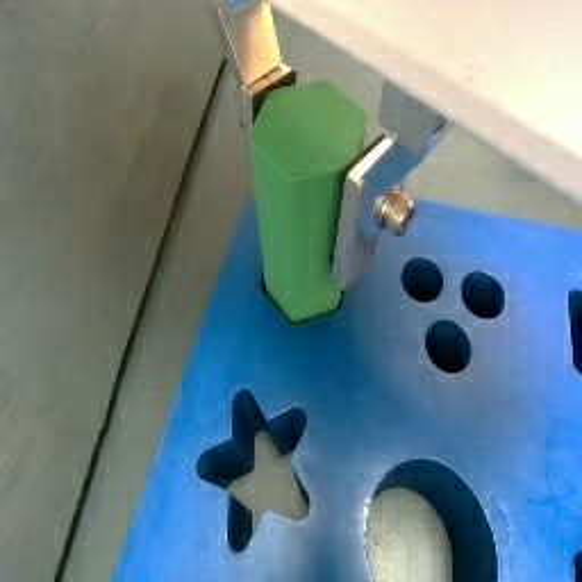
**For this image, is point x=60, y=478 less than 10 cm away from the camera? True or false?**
False.

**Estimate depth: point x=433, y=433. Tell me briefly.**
Point x=433, y=433 appears at a camera distance of 13 cm.

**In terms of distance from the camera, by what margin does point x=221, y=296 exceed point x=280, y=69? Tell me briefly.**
The camera's distance to point x=221, y=296 is greater than its distance to point x=280, y=69 by 3 cm.

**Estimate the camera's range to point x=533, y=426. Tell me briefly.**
Relative to the camera, point x=533, y=426 sits at a depth of 13 cm.

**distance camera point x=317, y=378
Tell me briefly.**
In this image, the depth of point x=317, y=378 is roughly 15 cm.

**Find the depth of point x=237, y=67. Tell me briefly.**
In camera coordinates, point x=237, y=67 has a depth of 13 cm.

